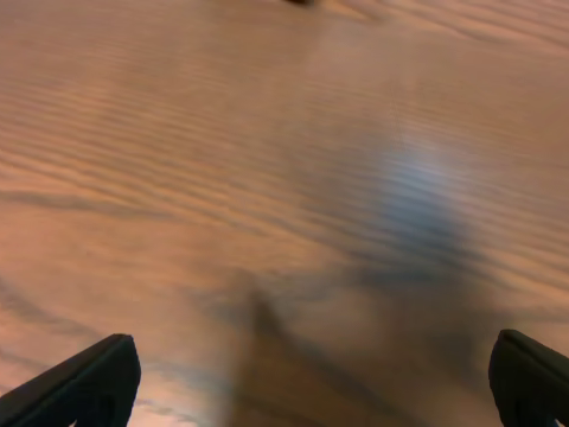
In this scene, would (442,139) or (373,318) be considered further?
(442,139)

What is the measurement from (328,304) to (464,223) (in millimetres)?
87

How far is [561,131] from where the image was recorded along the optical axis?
0.23 m

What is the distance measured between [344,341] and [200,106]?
0.16 m

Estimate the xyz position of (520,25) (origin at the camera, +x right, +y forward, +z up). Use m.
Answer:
(0.175, 0.271, 0.139)

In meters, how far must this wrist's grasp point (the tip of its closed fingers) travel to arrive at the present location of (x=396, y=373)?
0.10

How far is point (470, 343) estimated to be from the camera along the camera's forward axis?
17.8 centimetres

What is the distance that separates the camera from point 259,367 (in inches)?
6.99

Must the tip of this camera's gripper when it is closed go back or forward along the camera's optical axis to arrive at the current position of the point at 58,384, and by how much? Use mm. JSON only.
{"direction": "back", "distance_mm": 25}

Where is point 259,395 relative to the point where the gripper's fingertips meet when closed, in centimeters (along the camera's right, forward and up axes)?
(-1.6, 7.7, -4.7)

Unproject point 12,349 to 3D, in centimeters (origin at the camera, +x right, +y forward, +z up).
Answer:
(-12.6, 18.5, -6.3)

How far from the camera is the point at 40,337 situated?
0.613ft

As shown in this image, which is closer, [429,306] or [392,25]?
[429,306]

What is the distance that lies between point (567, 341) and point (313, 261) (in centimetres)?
12.9

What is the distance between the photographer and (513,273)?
192 mm

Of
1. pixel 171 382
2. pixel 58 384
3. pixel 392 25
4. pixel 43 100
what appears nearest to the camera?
pixel 58 384

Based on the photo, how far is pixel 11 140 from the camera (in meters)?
0.24

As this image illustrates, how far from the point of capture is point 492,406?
0.17 metres

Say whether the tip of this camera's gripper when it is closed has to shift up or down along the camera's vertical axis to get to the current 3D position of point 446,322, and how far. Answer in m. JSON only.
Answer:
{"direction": "down", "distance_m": 0.019}

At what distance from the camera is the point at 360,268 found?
19.6 centimetres

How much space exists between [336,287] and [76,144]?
0.17 metres

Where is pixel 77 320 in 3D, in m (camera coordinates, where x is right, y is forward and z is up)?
(-0.099, 0.190, -0.051)

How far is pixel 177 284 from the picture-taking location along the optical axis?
196 mm

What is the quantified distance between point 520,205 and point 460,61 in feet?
0.37

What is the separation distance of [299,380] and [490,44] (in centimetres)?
25.7

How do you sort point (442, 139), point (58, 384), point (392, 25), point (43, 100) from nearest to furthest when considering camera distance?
1. point (58, 384)
2. point (442, 139)
3. point (43, 100)
4. point (392, 25)
